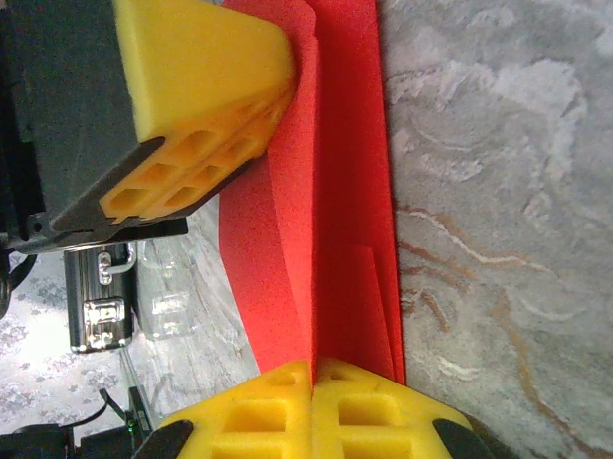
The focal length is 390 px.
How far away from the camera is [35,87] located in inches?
3.60

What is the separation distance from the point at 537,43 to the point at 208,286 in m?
0.181

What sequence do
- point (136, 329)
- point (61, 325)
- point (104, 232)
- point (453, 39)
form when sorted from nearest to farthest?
point (453, 39) → point (104, 232) → point (136, 329) → point (61, 325)

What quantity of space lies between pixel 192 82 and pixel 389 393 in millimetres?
75

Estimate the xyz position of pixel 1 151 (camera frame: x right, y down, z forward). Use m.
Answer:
(-0.080, -0.021, 0.102)

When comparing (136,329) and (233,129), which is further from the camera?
(136,329)

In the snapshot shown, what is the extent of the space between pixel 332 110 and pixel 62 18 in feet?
0.211

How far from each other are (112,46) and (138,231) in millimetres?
75

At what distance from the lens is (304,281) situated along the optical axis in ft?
0.337

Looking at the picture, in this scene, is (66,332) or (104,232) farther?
(66,332)

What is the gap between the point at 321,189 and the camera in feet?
0.320

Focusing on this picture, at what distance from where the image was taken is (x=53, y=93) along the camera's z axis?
8.9 cm

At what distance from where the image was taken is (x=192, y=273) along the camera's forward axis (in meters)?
0.229

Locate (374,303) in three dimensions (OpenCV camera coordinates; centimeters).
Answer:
(1.5, 1.6, 8.5)

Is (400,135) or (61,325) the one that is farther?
(61,325)

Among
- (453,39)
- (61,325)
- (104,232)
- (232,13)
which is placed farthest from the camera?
(61,325)

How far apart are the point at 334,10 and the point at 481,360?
3.17 inches

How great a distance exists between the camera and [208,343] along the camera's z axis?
210 millimetres

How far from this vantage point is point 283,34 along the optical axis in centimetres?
9.5

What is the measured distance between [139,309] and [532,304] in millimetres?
458

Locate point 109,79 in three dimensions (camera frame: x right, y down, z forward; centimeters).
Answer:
(-4.2, -3.2, 8.3)

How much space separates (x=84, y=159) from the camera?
0.087 metres

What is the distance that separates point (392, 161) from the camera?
82mm
